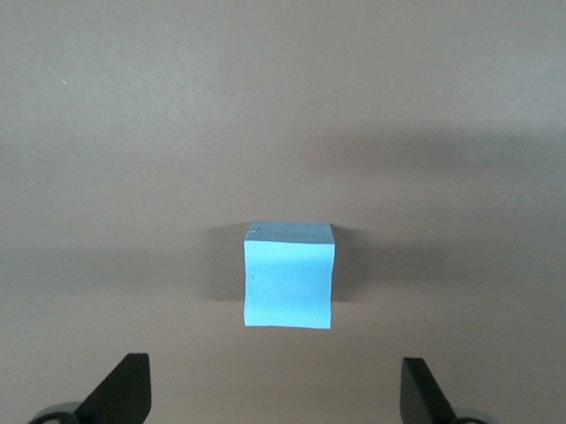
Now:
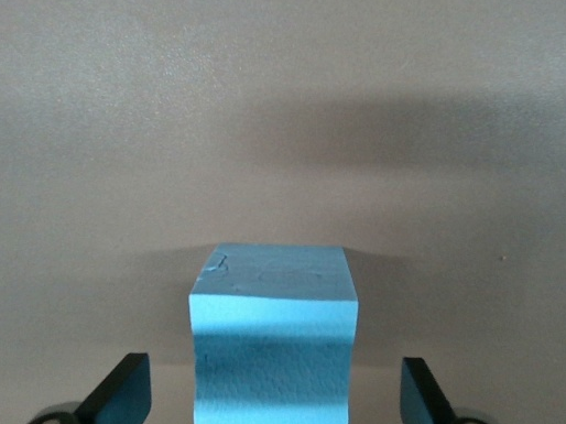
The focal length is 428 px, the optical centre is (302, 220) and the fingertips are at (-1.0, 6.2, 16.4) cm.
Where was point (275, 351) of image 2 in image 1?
[289, 272]
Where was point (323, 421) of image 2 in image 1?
[316, 316]
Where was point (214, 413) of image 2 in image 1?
[255, 310]
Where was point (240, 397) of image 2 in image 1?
[270, 299]
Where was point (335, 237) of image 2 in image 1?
[326, 217]
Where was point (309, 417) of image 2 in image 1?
[308, 314]
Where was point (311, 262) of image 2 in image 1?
[310, 230]
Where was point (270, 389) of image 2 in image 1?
[286, 295]
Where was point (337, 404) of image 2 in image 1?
[323, 303]
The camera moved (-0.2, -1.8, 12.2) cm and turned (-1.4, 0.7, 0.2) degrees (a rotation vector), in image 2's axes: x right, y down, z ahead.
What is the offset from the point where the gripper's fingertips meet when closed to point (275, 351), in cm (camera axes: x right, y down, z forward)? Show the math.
In image 1: (289, 272)
Lens distortion: small
With the camera's turn undone = (289, 272) rotated by (1.4, -0.7, -0.2) degrees = (284, 261)
Shift in y = 261 - 351 = -90 px
Pixels from centre = 261 - 220 = 41 px
Depth = (focal length * move down - pixels from centre * move ahead) / shift = (428 * (-1.8) - 41 * 12.2) / (-90) = (-770.4 - 500.2) / (-90) = -1270.6 / (-90) = 14.1 cm
Right of the camera = (x - centre x) * depth / focal length = (275 - 302) * 14.1 / 428 = -0.9 cm
Down from the camera = (y - centre y) * depth / focal length = (351 - 220) * 14.1 / 428 = 4.3 cm
Offset = (right, down, depth) - fingertips = (-0.9, 4.3, 14.1) - (-1.0, 6.2, 16.4) = (0.1, -1.9, -2.3) cm
Between the fingers? no
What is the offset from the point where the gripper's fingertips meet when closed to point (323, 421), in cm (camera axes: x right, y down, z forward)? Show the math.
In image 1: (316, 316)
Lens distortion: small
With the camera's turn undone = (316, 316) rotated by (1.4, -0.7, -0.2) degrees = (311, 305)
Shift in y = 305 - 421 = -116 px
Pixels from centre = 305 - 220 = 85 px
Depth = (focal length * move down - pixels from centre * move ahead) / shift = (428 * (-1.8) - 85 * 12.2) / (-116) = (-770.4 - 1037) / (-116) = -1807.4 / (-116) = 15.6 cm
Right of the camera = (x - centre x) * depth / focal length = (323 - 302) * 15.6 / 428 = 0.8 cm
Down from the camera = (y - centre y) * depth / focal length = (421 - 220) * 15.6 / 428 = 7.3 cm
Offset = (right, down, depth) - fingertips = (0.8, 7.3, 15.6) - (-1.0, 6.2, 16.4) = (1.8, 1.1, -0.8) cm
Between the fingers? maybe
